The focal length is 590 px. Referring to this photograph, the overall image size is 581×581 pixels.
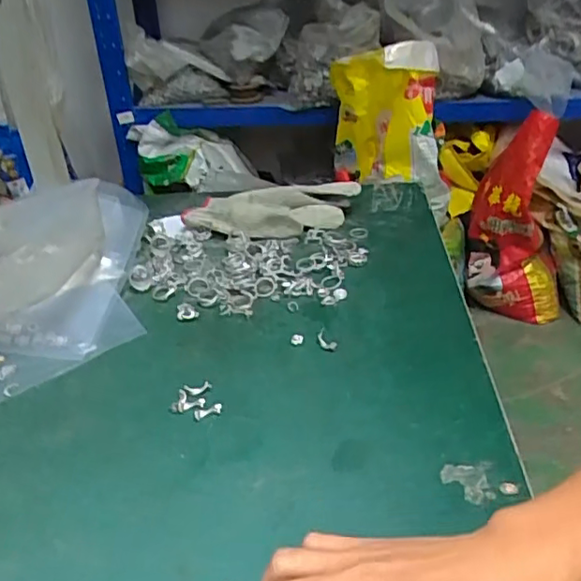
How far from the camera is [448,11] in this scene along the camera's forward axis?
1477 mm

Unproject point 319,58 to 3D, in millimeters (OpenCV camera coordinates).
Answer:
(85, -687, 1736)

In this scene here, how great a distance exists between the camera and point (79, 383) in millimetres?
471

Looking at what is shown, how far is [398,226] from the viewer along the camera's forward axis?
666 millimetres

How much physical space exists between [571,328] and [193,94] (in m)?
1.321

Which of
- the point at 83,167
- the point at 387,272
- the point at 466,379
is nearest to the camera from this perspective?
the point at 466,379

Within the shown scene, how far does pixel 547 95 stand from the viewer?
64.41 inches

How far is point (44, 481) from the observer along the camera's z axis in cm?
39.2

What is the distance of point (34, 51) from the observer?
0.602 meters

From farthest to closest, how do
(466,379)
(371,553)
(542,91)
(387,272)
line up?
(542,91)
(387,272)
(466,379)
(371,553)

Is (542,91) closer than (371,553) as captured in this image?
No

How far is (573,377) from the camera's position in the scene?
1.586m

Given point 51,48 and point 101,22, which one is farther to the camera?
point 101,22

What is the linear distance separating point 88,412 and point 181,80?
1467mm

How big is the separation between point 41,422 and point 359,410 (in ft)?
0.776

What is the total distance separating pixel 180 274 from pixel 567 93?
145.0 cm

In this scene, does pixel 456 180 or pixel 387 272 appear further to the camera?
pixel 456 180

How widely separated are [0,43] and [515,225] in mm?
1396

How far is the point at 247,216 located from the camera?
2.173 feet

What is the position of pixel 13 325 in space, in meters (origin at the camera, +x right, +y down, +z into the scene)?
(-0.242, 0.031, 0.513)

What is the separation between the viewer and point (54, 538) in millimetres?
354

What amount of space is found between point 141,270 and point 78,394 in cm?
16.5

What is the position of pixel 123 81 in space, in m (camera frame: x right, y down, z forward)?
(-0.487, -0.610, 1.706)
